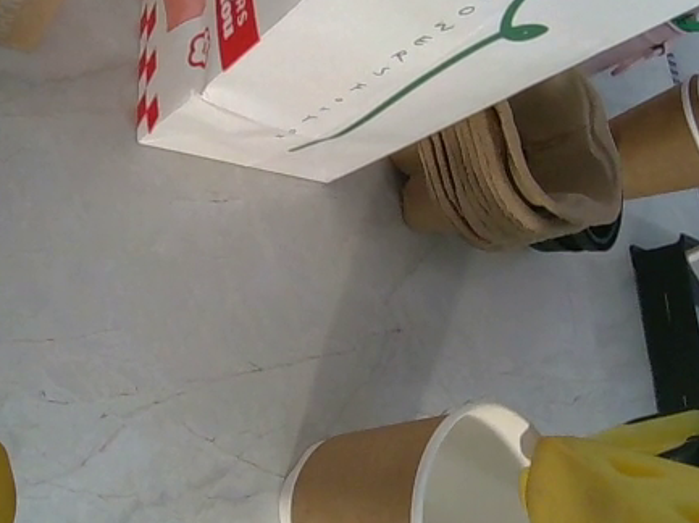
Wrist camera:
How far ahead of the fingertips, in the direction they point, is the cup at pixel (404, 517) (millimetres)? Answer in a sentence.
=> The forward offset of the cup at pixel (404, 517) from the gripper's fingertips along the gripper's pointing direction is 77 mm.
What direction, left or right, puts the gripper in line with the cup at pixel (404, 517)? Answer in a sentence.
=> To bring the tool in line with the cup at pixel (404, 517), nudge it right.
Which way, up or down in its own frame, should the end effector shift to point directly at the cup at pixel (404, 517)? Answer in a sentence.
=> In the gripper's frame, pointing straight at the cup at pixel (404, 517) requires the gripper to move down.
